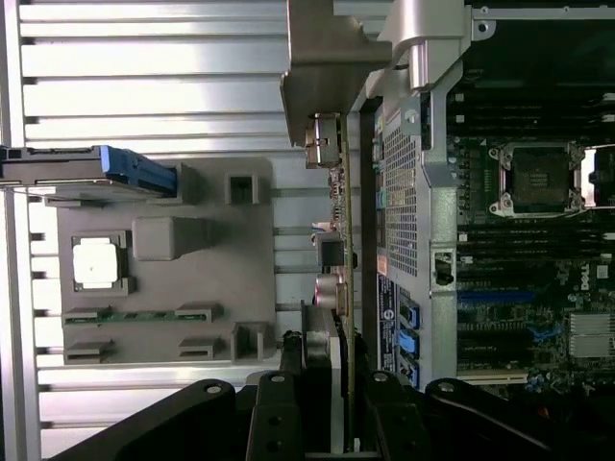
A gripper closing on the cpu socket at pixel <539, 175> needs an opening of about 8 cm.
The camera is separated from the cpu socket at pixel <539, 175> by 37 cm.
